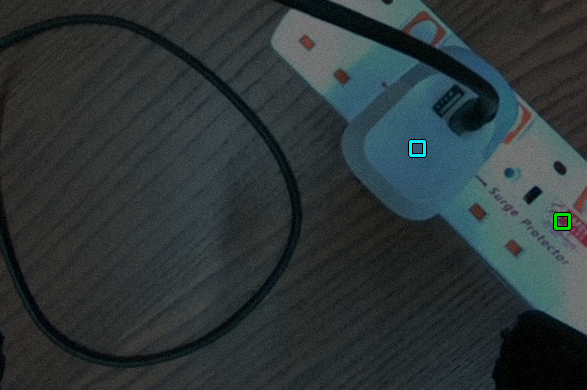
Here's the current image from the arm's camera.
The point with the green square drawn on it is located 0.189 meters from the end effector's fingertips.
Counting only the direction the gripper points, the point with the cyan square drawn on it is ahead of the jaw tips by 0.112 meters.
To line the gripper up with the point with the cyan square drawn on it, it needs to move 0.060 meters to the right.
